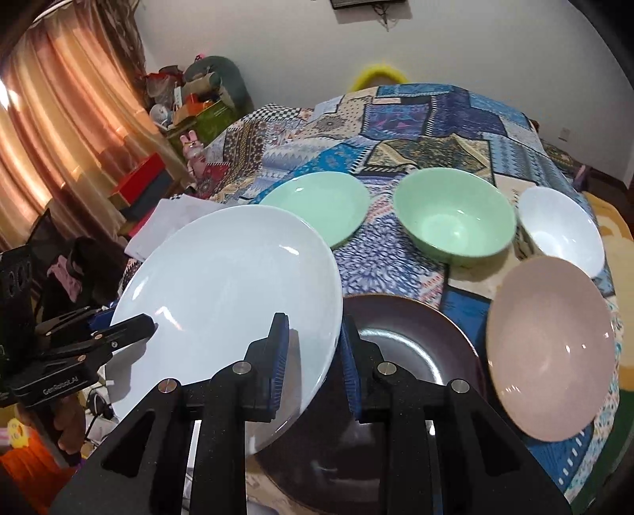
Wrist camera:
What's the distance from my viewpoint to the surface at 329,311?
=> 4.7 in
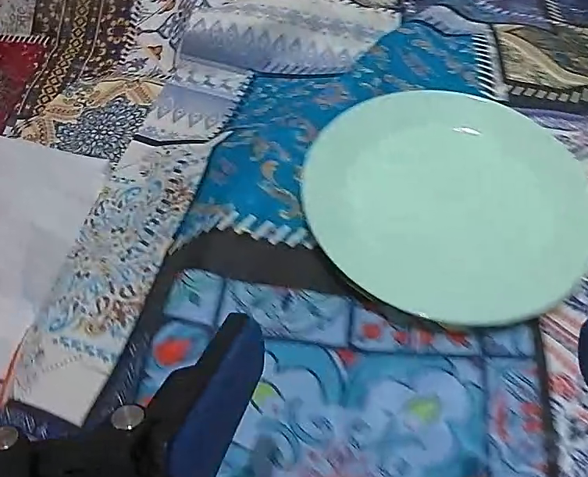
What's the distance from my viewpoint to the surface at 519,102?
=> 12.5 in
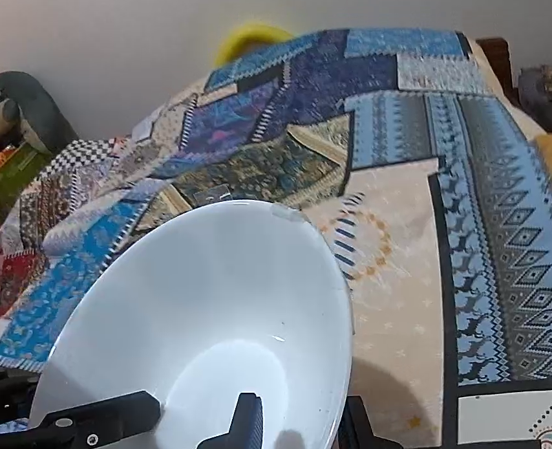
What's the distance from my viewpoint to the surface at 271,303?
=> 5.7 in
